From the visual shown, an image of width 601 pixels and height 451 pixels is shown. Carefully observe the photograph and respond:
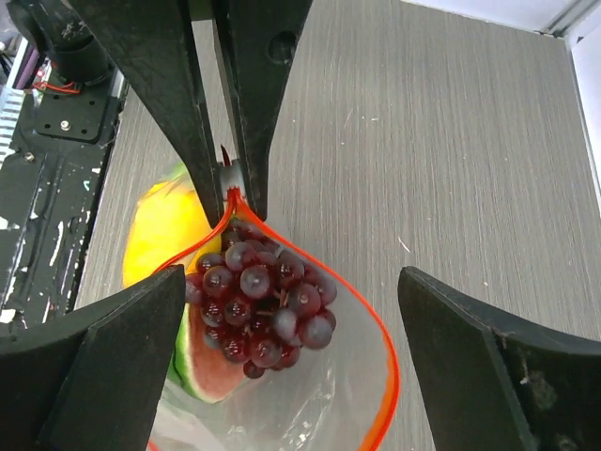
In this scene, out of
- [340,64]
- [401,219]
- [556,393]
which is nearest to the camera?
[556,393]

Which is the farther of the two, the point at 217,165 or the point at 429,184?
the point at 429,184

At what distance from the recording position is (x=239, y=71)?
0.10 m

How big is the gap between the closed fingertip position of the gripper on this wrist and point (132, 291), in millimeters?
60

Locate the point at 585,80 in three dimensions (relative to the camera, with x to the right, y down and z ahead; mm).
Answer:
(504, -260, 634)

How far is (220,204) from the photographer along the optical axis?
0.462 feet

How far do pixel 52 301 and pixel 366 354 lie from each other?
1.136 ft

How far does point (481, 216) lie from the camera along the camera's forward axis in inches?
20.23

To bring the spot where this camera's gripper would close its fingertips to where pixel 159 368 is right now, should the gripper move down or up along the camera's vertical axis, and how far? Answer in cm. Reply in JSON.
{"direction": "down", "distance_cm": 2.9}

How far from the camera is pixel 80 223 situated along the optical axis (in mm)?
409

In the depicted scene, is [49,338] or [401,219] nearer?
[49,338]

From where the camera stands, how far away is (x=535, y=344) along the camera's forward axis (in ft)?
0.23

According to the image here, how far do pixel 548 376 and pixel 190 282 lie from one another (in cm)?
17.7

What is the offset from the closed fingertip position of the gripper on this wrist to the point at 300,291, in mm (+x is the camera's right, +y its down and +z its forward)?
(5, 18, 63)

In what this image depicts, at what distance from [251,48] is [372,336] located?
1.296 ft

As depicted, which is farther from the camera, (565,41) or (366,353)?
(565,41)

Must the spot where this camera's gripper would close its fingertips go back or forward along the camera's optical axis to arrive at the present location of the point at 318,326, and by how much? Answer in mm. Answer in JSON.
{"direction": "forward", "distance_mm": 61}

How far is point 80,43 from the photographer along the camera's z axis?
392mm

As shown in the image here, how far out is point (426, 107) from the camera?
55.3 centimetres

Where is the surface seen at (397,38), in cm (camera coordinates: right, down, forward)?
(16.3, -30.4, 58.3)

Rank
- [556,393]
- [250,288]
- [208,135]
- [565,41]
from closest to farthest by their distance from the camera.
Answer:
[556,393]
[208,135]
[250,288]
[565,41]

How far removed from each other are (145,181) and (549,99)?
648 mm

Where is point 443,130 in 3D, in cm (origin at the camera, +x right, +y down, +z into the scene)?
(22.0, -14.8, 54.6)

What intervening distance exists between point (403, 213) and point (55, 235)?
41.6 cm

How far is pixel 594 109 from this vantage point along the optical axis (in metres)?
0.61

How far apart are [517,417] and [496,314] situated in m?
0.03

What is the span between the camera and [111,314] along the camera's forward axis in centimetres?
9.4
